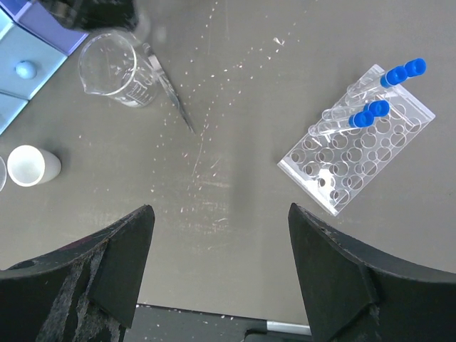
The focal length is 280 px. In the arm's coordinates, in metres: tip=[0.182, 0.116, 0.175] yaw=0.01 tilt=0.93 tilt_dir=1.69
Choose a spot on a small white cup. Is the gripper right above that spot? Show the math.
Small white cup: at (32, 165)
Where the gripper would land: (243, 199)
Gap right in the picture ≈ -0.231 m
Gap up in the picture ≈ 0.035 m
Picture right, in the arm's axes = (cos(yaw), sin(yaw)) = (cos(0.01), sin(0.01)) = (1.000, 0.010)
Picture up, in the arm's axes = (-sin(yaw), cos(yaw)) = (-0.010, 1.000)
Move = gap right * picture right + gap up * picture up = -0.231 * (1.000, 0.010) + 0.035 * (-0.010, 1.000) = (-0.231, 0.033) m
Goal = tip + move = (0.182, 0.116) + (-0.231, 0.033) = (-0.049, 0.149) m
Distance to move = sqrt((-0.231)^2 + 0.033^2) = 0.233 m
Lined up (within 0.02 m)? 0.233 >= 0.02, so no
